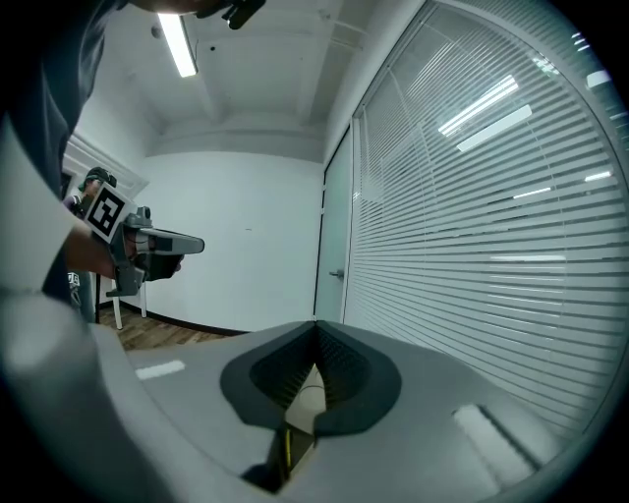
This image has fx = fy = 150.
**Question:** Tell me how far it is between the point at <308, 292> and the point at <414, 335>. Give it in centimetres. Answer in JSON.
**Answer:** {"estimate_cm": 150.1}

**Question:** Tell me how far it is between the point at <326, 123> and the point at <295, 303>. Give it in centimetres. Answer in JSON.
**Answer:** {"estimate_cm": 279.6}

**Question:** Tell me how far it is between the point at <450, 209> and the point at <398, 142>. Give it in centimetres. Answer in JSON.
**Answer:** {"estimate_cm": 44.0}

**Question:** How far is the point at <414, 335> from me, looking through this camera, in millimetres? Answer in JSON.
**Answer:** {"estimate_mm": 401}

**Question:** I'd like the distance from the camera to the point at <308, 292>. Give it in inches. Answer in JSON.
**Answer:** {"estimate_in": 71.5}

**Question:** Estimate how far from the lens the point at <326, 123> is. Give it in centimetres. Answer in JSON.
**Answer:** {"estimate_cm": 200.7}

